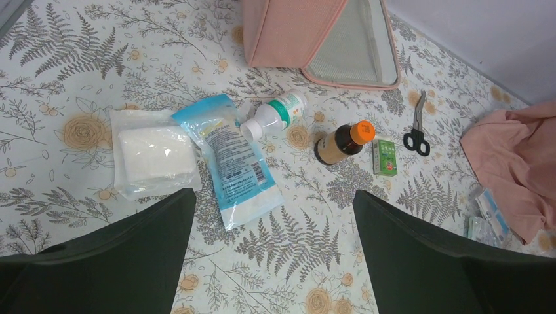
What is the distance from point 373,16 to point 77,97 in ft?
1.73

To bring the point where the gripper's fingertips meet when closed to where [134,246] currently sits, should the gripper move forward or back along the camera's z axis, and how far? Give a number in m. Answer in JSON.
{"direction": "back", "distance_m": 0.062}

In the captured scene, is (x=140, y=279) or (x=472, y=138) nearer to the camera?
(x=140, y=279)

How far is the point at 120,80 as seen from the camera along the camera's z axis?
1.162 ft

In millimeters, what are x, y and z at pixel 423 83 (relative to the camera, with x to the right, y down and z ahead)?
(301, -162, 586)

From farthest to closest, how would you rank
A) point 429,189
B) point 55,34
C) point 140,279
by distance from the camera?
point 429,189 → point 55,34 → point 140,279

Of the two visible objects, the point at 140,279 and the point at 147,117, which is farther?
the point at 147,117

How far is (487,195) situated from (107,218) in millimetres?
648

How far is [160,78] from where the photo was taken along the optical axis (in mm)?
374

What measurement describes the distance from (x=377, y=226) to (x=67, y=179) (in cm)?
33.3

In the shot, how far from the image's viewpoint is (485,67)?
2.303 ft

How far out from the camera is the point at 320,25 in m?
0.33

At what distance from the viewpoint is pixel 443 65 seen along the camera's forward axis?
2.074ft

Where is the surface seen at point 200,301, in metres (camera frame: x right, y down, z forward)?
(-0.092, 0.165, 0.325)

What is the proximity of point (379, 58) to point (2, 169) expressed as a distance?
0.57 m

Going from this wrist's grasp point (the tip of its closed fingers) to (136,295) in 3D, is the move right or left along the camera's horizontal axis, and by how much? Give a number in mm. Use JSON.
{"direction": "left", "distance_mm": 43}

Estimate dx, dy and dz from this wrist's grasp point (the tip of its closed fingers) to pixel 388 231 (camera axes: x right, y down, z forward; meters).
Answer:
(0.042, 0.007, -0.046)

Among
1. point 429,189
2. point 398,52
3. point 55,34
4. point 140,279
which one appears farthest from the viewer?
point 398,52

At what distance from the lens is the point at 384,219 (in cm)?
10.7

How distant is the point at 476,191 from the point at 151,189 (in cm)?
59.7

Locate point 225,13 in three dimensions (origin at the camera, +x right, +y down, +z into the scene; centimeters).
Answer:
(-8.5, -23.1, 43.9)

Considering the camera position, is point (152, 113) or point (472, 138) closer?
point (152, 113)

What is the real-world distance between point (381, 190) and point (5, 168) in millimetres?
490

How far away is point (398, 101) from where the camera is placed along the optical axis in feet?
1.78

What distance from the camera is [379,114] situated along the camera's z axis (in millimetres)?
514

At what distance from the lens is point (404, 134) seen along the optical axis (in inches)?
20.72

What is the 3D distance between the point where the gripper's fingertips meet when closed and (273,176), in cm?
25.2
